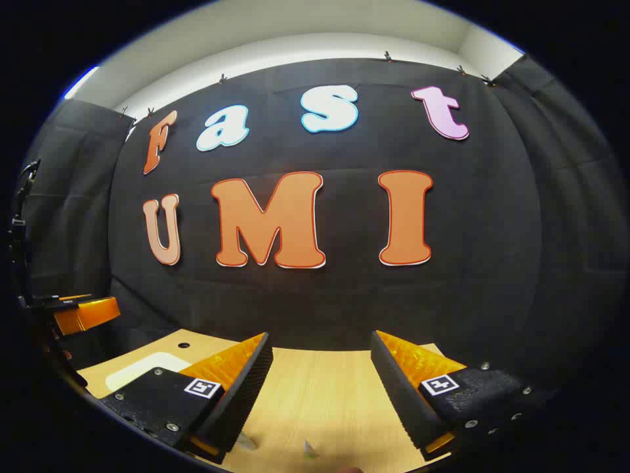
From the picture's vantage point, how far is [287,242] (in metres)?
0.600

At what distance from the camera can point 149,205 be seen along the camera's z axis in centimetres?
67.6

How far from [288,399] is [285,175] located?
70.6 centimetres

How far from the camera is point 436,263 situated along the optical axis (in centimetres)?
56.5

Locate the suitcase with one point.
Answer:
(144, 369)

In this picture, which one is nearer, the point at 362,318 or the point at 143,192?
the point at 362,318

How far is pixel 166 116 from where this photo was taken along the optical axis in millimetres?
649

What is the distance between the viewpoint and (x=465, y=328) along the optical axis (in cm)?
56.3

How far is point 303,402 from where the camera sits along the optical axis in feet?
1.246

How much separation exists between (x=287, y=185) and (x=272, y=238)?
0.176 metres

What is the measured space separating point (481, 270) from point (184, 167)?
1133mm

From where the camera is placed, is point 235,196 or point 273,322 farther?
point 273,322

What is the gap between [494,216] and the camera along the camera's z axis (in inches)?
20.24

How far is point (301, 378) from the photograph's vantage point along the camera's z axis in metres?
0.494

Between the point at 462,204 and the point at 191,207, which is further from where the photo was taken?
the point at 191,207

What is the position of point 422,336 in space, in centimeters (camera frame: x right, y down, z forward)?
(38.0, 39.5, 59.9)

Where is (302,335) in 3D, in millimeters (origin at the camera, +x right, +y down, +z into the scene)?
(-44, 386, 658)

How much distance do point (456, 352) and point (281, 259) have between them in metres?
0.793
